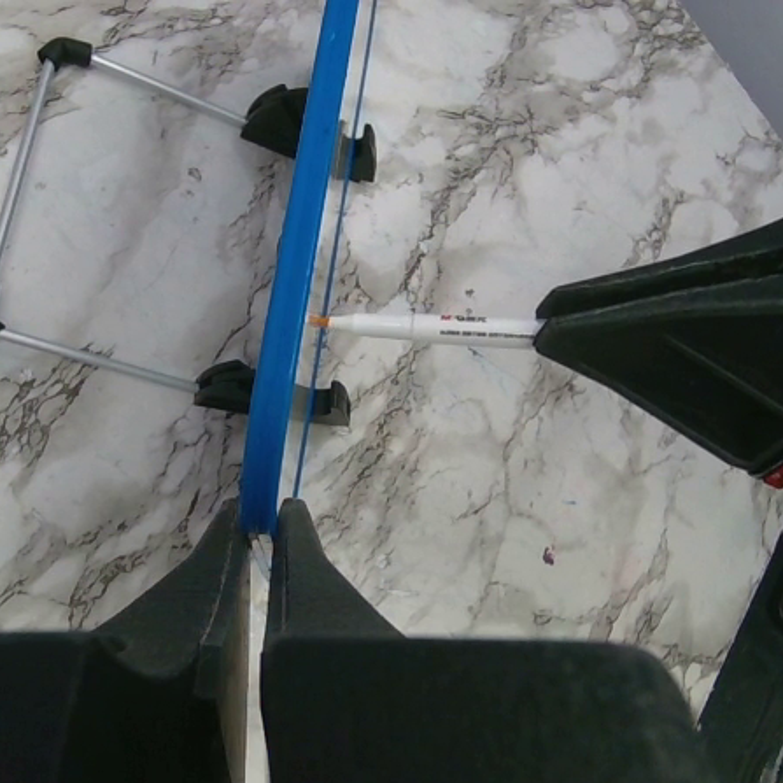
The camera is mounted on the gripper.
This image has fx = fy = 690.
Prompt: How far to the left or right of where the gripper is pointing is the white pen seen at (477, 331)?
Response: Roughly 6.6 centimeters right.

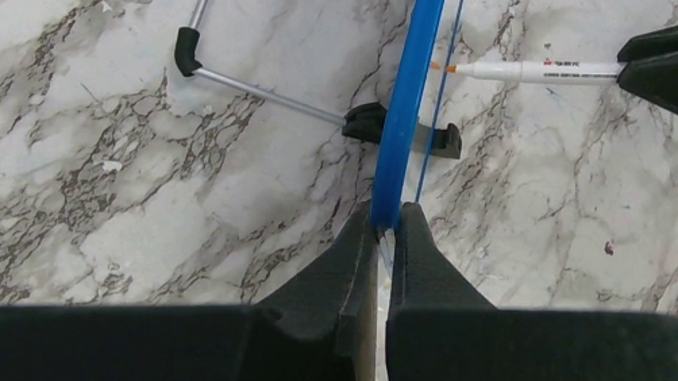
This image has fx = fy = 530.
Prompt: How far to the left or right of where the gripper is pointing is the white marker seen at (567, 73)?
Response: Roughly 7.2 centimeters right.

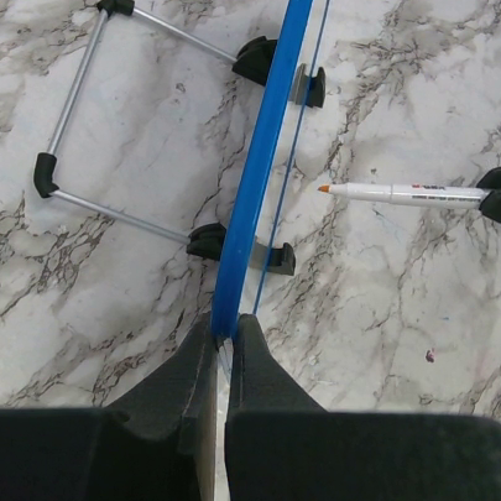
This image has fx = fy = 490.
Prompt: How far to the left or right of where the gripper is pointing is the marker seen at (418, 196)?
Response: Roughly 8.4 centimeters right.

